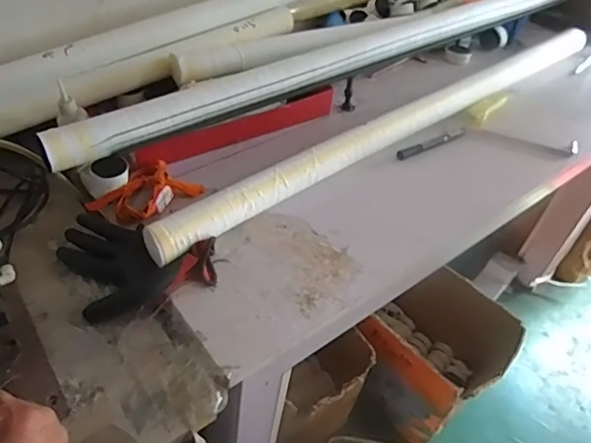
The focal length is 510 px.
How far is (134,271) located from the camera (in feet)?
1.946

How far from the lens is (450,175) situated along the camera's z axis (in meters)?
0.815

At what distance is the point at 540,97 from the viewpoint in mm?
1033

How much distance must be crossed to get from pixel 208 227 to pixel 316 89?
0.374 metres

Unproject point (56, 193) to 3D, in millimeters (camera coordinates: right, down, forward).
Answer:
(-330, -39, 667)

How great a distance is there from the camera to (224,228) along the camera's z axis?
64.1 centimetres

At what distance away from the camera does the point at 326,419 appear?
1165 millimetres

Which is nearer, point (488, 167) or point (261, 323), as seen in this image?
point (261, 323)

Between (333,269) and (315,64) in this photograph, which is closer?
(333,269)

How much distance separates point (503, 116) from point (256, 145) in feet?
1.495

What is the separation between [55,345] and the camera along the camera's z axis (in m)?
0.546

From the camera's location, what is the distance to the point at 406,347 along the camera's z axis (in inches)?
44.34

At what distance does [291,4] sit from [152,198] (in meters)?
0.536

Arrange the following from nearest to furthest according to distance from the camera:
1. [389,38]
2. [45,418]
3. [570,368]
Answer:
[45,418] → [389,38] → [570,368]

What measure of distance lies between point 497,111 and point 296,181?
472 millimetres

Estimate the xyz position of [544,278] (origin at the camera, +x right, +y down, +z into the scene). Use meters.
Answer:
(0.757, 0.169, 1.666)

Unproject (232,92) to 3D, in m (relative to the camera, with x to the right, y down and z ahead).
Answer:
(-0.091, -0.185, 0.709)

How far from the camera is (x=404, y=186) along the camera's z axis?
817 mm

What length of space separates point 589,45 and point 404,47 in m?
0.560

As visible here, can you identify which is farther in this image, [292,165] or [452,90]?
[452,90]

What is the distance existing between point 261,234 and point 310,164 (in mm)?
131

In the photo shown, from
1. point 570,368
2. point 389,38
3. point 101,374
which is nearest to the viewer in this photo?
point 101,374

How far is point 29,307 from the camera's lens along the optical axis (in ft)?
1.856
